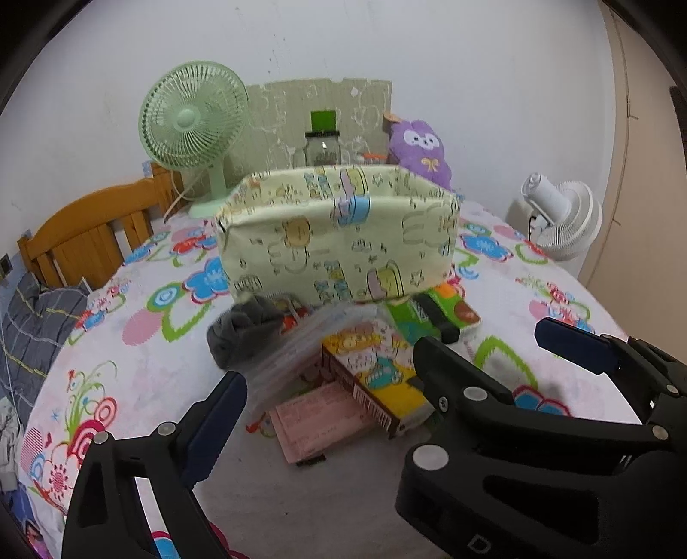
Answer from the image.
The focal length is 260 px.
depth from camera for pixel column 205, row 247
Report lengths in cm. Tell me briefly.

Around 34.8cm.

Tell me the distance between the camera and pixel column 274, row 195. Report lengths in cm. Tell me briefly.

Somewhere near 29.6cm.

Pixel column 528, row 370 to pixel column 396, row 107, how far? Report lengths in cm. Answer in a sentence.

They're about 65.6cm apart.

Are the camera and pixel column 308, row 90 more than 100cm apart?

No.

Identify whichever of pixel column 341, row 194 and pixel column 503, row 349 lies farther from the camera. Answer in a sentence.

That would be pixel column 341, row 194.

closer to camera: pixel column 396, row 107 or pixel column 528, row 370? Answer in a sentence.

That would be pixel column 528, row 370.

